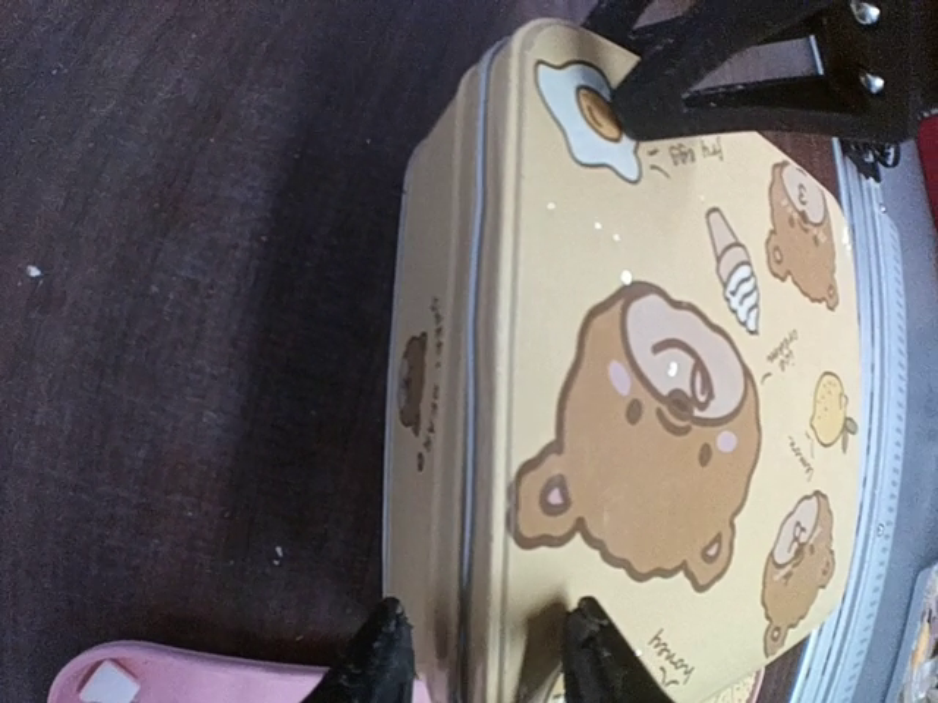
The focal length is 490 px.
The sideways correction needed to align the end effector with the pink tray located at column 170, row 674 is 0.092 metres left.
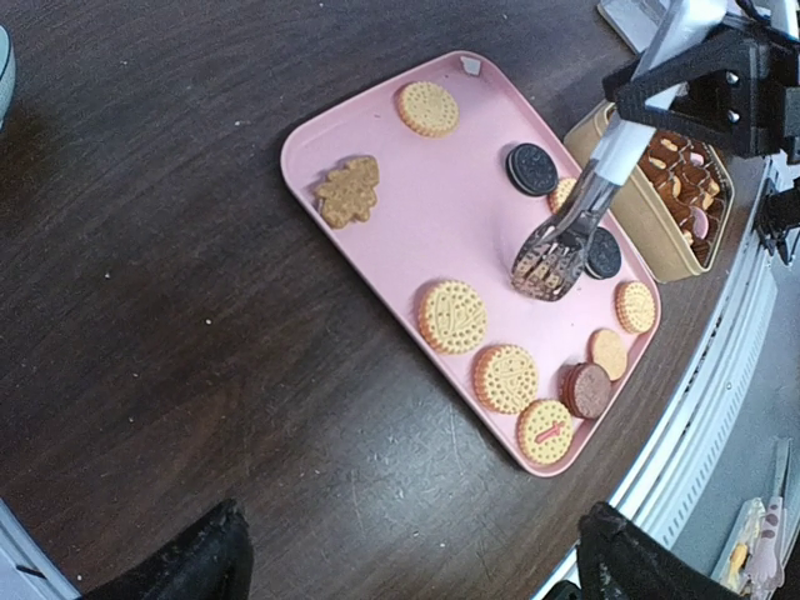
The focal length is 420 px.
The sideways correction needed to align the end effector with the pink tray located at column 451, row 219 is 0.025 metres right.
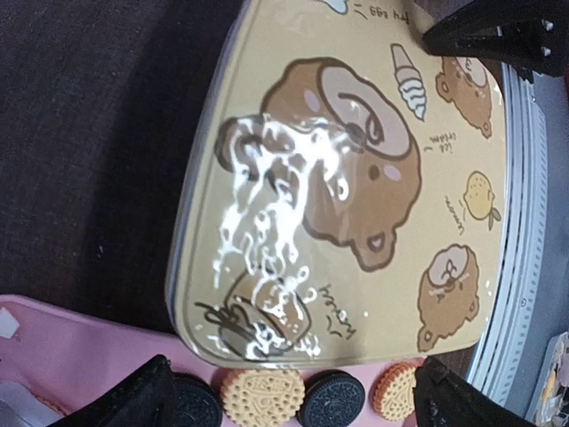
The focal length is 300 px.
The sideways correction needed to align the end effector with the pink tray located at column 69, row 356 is 0.115 metres left.
